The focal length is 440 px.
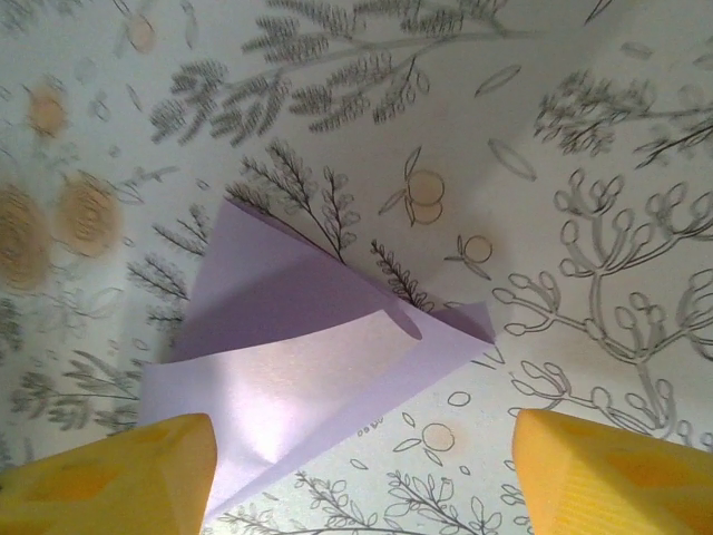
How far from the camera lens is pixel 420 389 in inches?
4.82

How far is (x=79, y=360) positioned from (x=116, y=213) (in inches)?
2.50

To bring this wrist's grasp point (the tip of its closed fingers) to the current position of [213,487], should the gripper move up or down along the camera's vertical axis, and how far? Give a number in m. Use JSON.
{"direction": "down", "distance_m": 0.034}

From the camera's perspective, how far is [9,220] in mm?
166

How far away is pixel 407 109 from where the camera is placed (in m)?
0.110

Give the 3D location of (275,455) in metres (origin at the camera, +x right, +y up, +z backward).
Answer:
(-0.024, -0.054, -0.125)

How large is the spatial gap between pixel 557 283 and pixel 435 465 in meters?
0.063

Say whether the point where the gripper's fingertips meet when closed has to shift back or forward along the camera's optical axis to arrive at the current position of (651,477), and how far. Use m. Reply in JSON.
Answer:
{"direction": "back", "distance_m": 0.022}

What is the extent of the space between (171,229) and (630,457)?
0.134 metres

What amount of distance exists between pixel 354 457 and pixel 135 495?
0.082 metres

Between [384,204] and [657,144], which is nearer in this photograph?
[657,144]

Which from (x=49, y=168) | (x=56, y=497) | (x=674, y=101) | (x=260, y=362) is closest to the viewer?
(x=56, y=497)

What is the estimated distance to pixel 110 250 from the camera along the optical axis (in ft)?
0.496

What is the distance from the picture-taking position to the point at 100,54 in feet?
0.450

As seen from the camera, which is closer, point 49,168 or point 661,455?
point 661,455

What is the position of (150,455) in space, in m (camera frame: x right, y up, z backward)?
(-0.035, -0.031, -0.072)

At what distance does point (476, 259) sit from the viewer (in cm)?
11.1

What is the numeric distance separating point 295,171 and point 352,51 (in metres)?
0.035

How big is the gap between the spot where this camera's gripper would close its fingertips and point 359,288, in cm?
4.1

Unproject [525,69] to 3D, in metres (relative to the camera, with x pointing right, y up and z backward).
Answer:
(0.038, 0.045, -0.099)

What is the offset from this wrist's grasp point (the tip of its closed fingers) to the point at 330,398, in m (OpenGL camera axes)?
(-0.009, 0.000, -0.025)

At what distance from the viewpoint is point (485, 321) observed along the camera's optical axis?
11.3cm

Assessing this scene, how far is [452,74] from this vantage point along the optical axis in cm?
10.4

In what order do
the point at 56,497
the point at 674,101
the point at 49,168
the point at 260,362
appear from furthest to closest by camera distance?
the point at 49,168 > the point at 260,362 > the point at 674,101 > the point at 56,497

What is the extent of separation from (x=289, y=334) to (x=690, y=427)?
0.104m

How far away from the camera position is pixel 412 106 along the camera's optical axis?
109mm

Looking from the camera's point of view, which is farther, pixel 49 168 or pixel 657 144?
pixel 49 168
